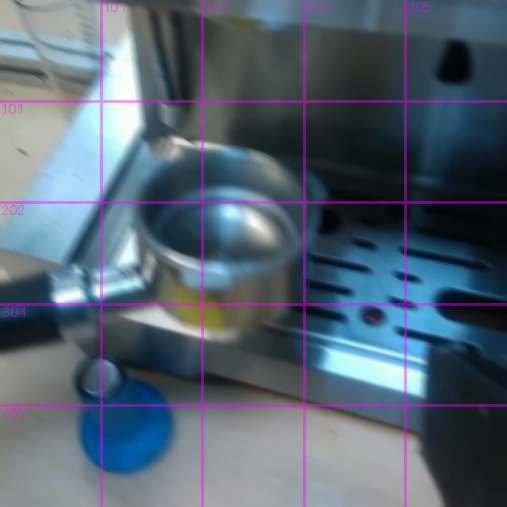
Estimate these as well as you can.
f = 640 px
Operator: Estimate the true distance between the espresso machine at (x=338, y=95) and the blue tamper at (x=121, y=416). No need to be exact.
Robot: That's roughly 8 inches.
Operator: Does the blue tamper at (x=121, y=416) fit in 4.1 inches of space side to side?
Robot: Yes.
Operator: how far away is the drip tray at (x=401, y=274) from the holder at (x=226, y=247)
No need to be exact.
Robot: About 5 inches, straight-line.
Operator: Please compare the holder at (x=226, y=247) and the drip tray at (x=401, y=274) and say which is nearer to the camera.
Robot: Looks like the holder.
